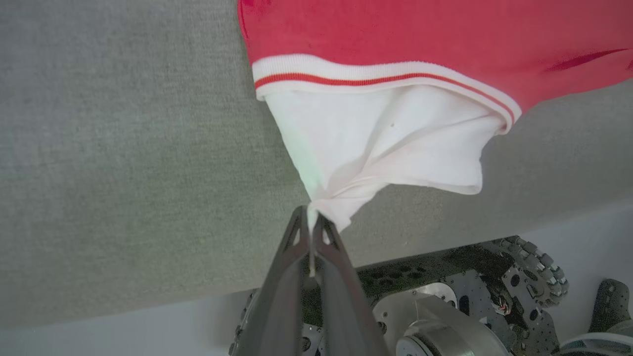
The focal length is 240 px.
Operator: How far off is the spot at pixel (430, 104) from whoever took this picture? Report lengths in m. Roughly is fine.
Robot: 0.17
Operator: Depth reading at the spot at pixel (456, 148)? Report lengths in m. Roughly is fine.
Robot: 0.17
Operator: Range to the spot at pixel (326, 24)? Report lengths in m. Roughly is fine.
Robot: 0.15
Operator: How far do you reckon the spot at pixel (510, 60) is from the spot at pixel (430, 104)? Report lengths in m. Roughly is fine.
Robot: 0.07
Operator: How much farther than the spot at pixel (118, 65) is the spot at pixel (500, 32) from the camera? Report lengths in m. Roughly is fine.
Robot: 0.03
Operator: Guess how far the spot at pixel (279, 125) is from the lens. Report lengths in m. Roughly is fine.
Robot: 0.15
